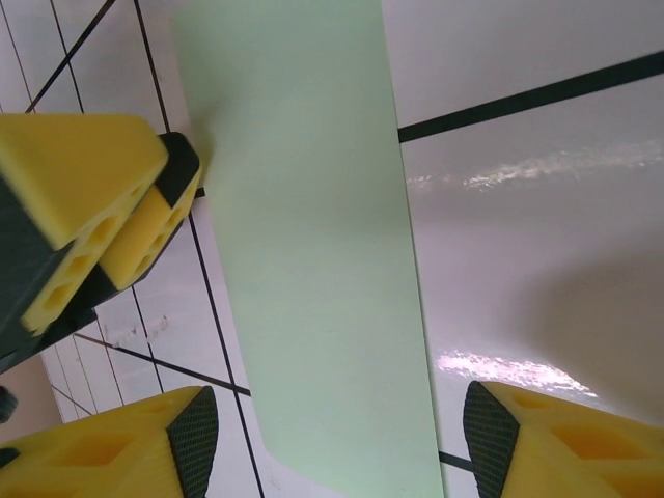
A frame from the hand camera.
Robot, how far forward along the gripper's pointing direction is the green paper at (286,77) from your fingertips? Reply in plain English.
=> The approach depth from the fingertips to the green paper at (286,77) is about 7.8 centimetres.
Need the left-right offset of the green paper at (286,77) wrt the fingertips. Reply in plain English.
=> Centering the tool tip on the green paper at (286,77) calls for a sideways translation of 1.7 centimetres left.
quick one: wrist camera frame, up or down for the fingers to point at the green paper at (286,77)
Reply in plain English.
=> The gripper, to aim squarely at the green paper at (286,77), must move in the image up.
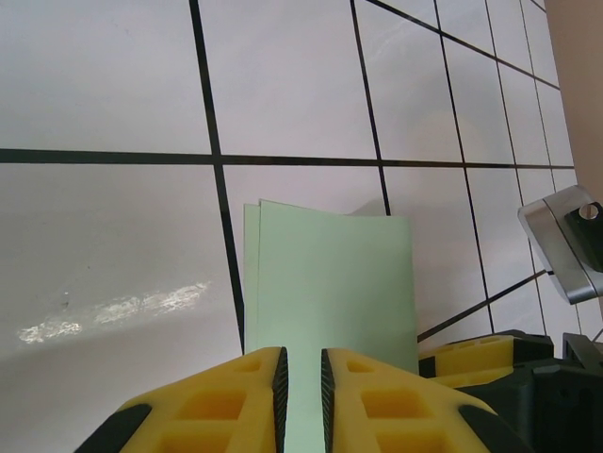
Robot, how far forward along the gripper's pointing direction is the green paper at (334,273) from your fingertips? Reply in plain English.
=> The approach depth from the fingertips to the green paper at (334,273) is about 7.7 centimetres.
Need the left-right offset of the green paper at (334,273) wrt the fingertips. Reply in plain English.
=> Centering the tool tip on the green paper at (334,273) calls for a sideways translation of 1.4 centimetres right.
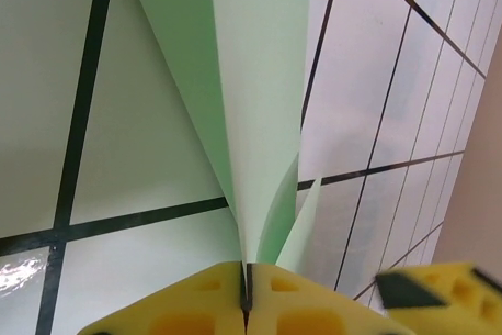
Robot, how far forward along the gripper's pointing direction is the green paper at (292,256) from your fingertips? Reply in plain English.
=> The approach depth from the fingertips to the green paper at (292,256) is about 8.1 centimetres.
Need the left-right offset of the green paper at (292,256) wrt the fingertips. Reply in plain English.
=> Centering the tool tip on the green paper at (292,256) calls for a sideways translation of 2.2 centimetres right.
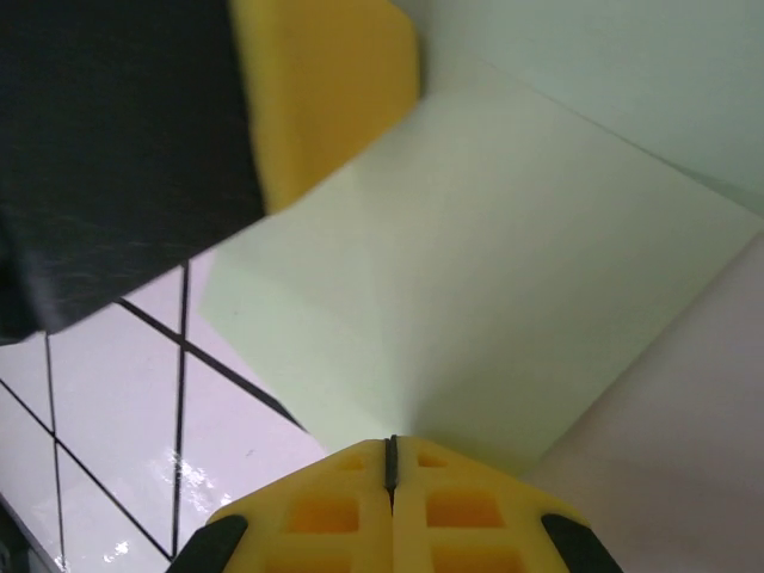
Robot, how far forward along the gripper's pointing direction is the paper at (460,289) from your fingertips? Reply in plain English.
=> The approach depth from the fingertips to the paper at (460,289) is about 1.4 centimetres.
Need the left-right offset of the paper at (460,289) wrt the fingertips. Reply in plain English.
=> Centering the tool tip on the paper at (460,289) calls for a sideways translation of 1.3 centimetres right.
